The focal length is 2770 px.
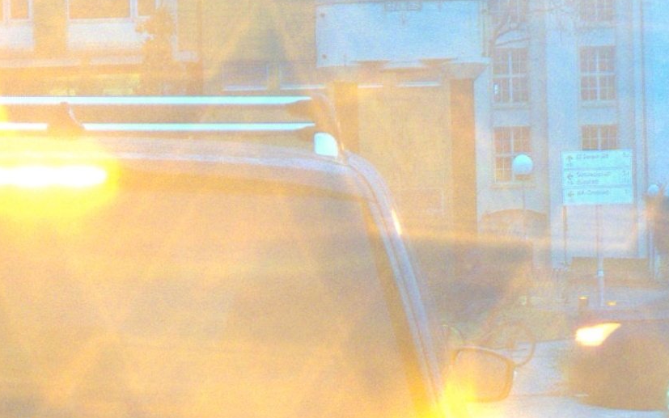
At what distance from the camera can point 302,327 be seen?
486cm

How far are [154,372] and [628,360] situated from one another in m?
8.08

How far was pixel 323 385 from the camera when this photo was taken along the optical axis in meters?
4.77

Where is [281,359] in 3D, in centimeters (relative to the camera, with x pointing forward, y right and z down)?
(481, -9, 26)

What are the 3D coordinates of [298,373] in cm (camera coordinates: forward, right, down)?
(472, -6, 28)

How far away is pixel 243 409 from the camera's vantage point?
475 centimetres

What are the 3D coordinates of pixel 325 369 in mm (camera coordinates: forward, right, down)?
(4764, -16, 275)

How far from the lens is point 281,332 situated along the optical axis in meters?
4.79

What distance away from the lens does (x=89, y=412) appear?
4.74 meters

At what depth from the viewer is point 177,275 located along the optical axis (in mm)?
4814

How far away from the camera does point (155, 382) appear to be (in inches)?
187

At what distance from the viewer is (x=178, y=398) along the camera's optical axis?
4768 millimetres

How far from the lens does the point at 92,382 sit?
4758mm
